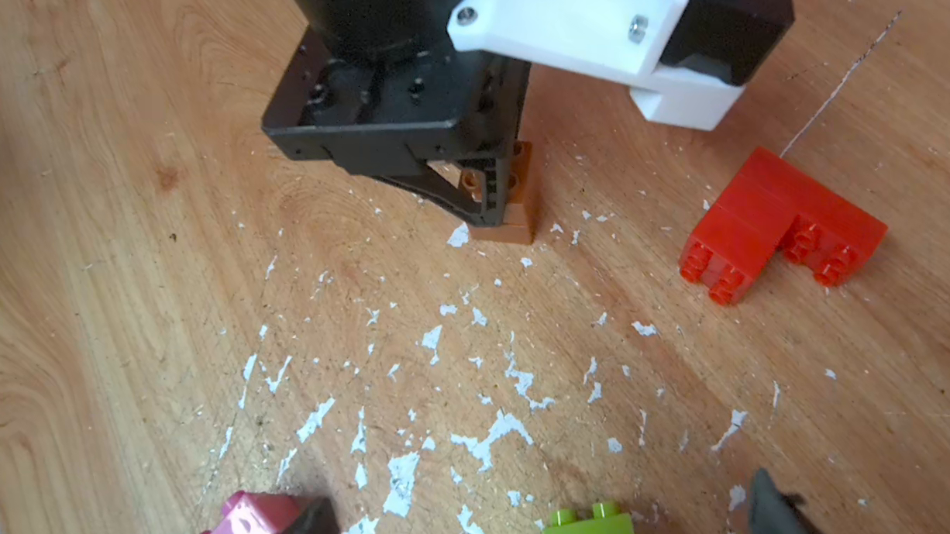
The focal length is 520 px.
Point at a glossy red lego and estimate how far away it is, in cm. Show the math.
Position in the image: (775, 209)
Opposite edges: (711, 207), (836, 285)
Size in pixels = sqrt((836 - 711)^2 + (285 - 207)^2) = 147 px
True size: about 6.8 cm
Depth = focal length * true size / size in pixels = 520 * 6.8 / 147 = 24.1 cm
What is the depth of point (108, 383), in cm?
24.7
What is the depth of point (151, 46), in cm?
34.4
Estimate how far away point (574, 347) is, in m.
0.242
